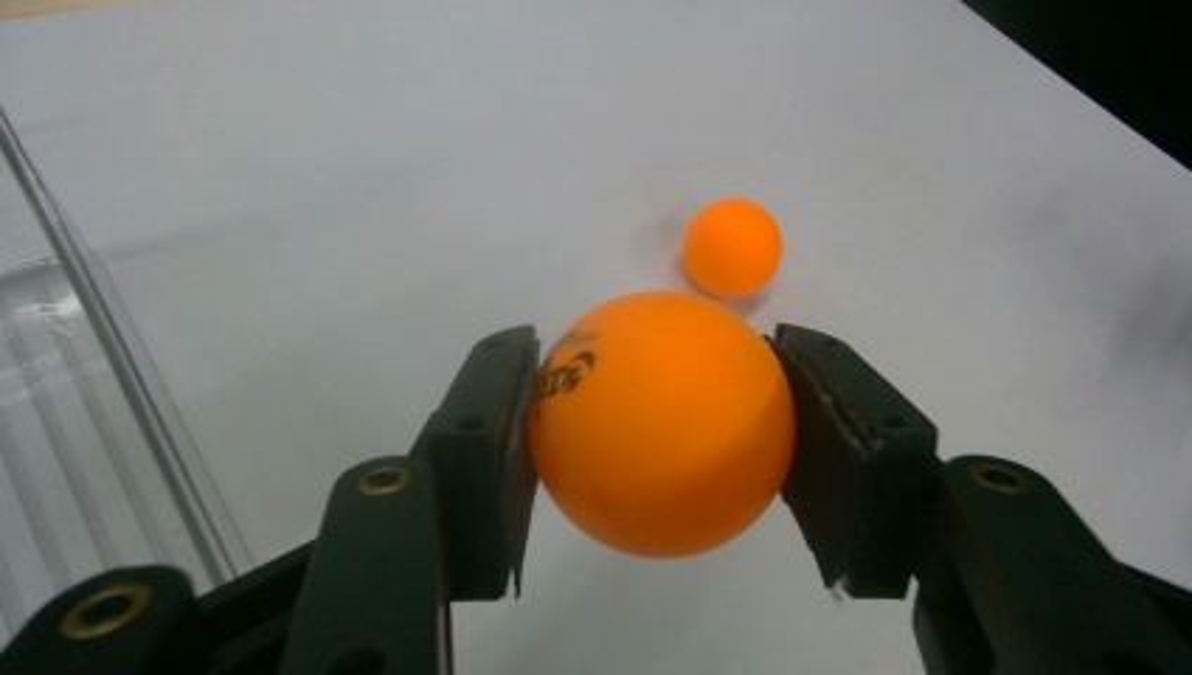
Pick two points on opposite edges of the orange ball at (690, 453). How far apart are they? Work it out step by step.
True size ~ 3.4 cm
Edges: (568, 331), (757, 520)
Apparent size = sqrt((757 - 568)**2 + (520 - 331)**2) = 267 px
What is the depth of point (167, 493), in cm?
17.1
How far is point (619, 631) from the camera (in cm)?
18.5
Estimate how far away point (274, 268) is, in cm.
21.3
